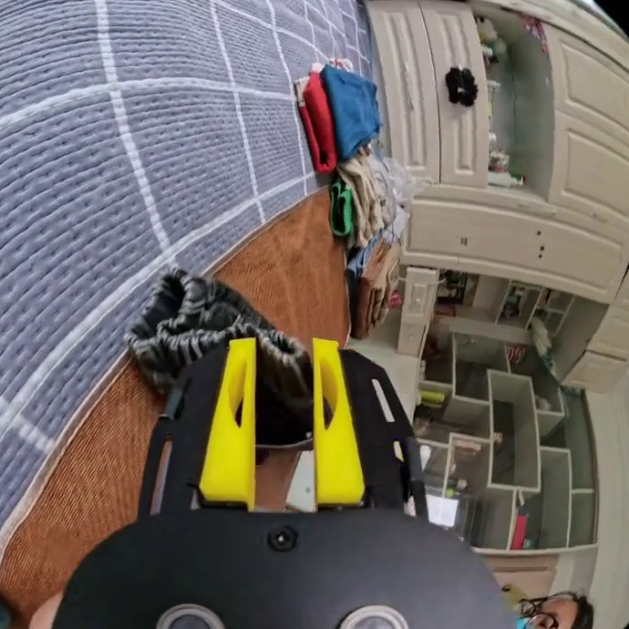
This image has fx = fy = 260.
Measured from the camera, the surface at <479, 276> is 2.8 m away.
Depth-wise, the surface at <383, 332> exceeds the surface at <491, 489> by 1.4 m.
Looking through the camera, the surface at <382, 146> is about 1.6 m away.
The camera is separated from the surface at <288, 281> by 0.7 m.
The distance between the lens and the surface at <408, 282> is 2.2 m.
